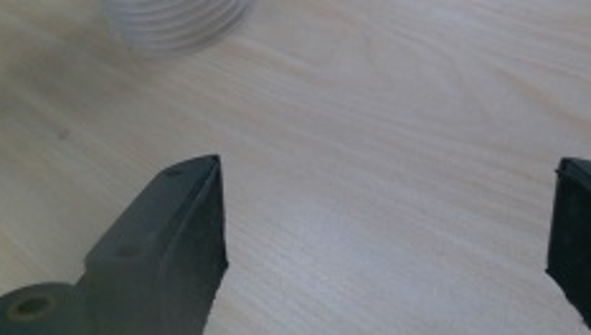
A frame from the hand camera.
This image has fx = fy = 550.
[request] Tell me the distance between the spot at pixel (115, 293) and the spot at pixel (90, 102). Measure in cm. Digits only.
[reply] 19.3
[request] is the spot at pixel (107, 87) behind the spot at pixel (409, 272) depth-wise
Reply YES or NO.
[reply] YES
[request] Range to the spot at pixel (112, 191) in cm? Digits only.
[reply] 21.1
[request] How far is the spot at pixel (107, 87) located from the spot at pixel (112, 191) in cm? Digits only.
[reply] 6.1
